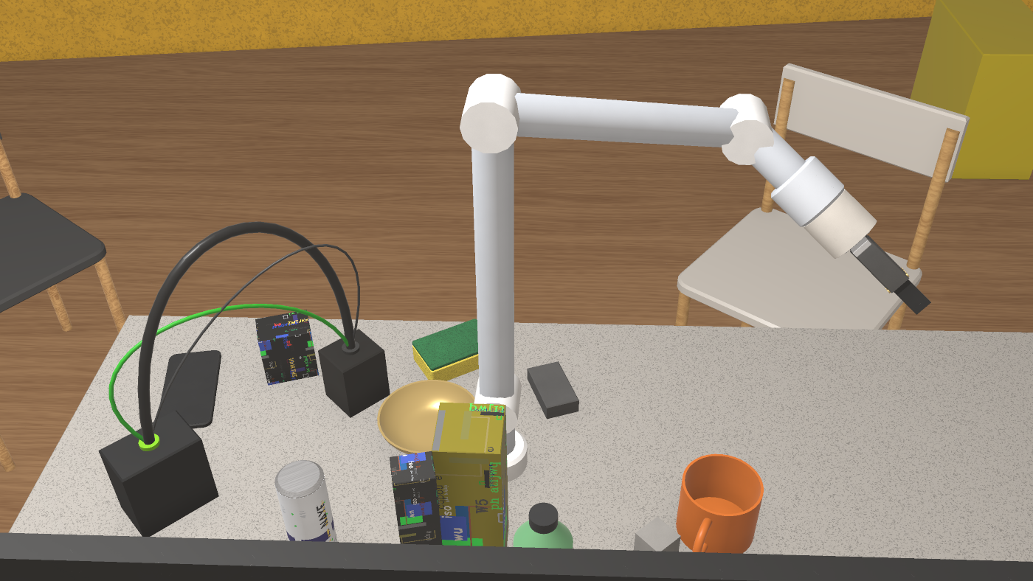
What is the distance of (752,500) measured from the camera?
3.766ft

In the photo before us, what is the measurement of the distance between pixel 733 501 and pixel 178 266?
700mm

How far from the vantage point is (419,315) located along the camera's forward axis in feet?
9.448

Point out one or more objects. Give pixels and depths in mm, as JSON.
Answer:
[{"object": "mug", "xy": [719, 495], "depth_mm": 1189}, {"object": "box", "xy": [416, 498], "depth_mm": 971}]

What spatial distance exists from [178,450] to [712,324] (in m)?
1.961

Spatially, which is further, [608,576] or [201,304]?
[201,304]

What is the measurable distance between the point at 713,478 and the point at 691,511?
82mm

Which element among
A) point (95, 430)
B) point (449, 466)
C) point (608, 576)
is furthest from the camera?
point (95, 430)

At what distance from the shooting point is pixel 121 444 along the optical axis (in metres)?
1.135

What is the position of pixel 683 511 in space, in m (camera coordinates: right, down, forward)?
(0.192, 0.255, 1.122)

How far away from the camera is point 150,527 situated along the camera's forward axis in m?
1.152

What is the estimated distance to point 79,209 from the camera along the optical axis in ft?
10.973

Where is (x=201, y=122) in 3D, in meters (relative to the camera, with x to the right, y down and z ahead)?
(-1.237, -0.658, 3.823)

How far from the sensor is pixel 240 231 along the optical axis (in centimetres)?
106.6

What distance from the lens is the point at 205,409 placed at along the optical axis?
131.5 centimetres

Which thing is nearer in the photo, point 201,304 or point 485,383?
point 485,383

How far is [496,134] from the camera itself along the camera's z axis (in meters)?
0.916

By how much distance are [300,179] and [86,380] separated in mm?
1113
